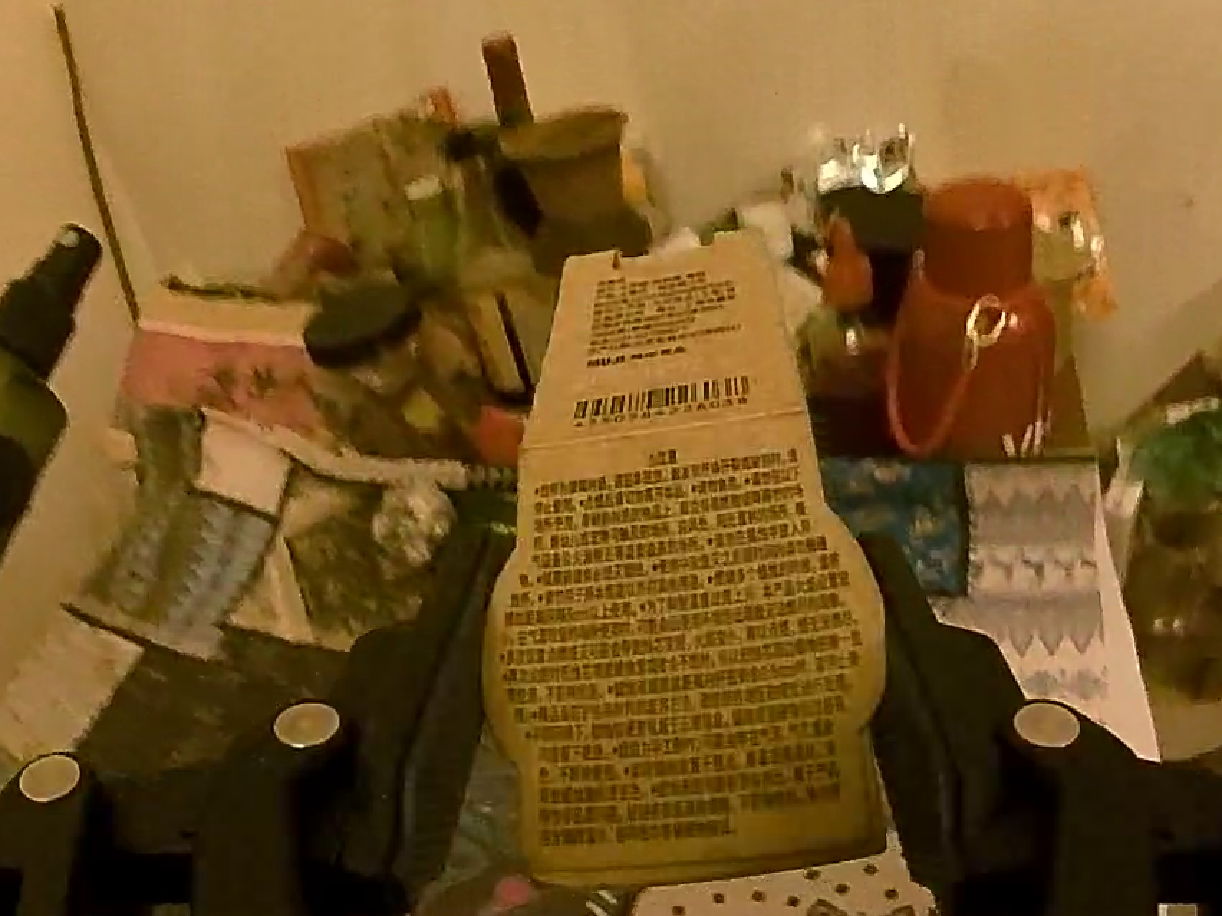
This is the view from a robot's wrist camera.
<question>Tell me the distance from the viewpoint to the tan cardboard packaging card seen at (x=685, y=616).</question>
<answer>10 centimetres</answer>
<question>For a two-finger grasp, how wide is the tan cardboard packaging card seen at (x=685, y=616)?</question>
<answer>4 centimetres</answer>
